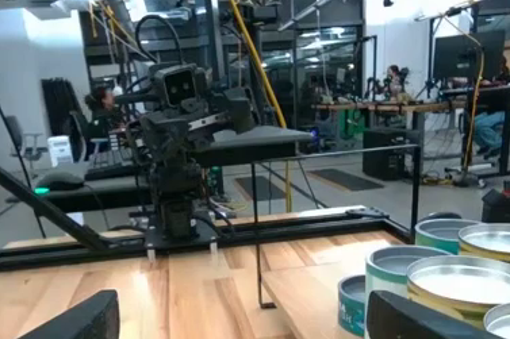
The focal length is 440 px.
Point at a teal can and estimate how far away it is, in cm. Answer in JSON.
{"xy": [352, 287], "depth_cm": 40.0}
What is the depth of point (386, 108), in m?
4.63
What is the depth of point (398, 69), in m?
4.70
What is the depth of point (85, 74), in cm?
480.4
